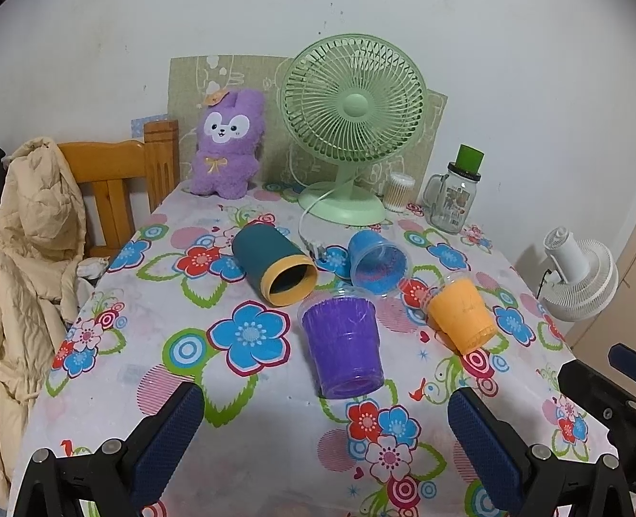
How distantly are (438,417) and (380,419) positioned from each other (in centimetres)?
6.0

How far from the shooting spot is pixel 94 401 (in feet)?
0.60

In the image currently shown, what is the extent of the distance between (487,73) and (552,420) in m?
0.70

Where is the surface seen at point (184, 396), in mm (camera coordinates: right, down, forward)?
(-49, 48, 90)

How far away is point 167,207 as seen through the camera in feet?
1.63

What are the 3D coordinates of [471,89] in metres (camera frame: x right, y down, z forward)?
(0.347, -0.409, 0.536)

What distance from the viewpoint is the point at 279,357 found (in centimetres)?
26.9

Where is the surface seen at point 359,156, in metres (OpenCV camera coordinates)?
(0.064, -0.163, 0.444)

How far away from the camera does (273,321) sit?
30.6 centimetres

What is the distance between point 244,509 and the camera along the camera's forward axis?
146 millimetres

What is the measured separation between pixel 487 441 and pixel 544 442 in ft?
0.91

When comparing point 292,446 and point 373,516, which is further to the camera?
point 292,446

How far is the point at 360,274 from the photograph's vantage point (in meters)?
0.38

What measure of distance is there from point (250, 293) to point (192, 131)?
440mm

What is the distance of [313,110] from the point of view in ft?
1.28

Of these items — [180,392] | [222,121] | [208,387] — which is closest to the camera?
[180,392]

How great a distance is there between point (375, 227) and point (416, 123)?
0.21 m

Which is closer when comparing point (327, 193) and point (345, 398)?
point (345, 398)

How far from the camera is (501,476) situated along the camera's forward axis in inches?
2.12

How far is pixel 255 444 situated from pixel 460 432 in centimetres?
16.8

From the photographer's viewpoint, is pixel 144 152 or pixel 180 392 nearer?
pixel 180 392

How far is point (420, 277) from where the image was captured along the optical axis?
0.42m

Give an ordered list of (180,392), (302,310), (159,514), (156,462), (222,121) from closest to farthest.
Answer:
1. (156,462)
2. (180,392)
3. (159,514)
4. (302,310)
5. (222,121)
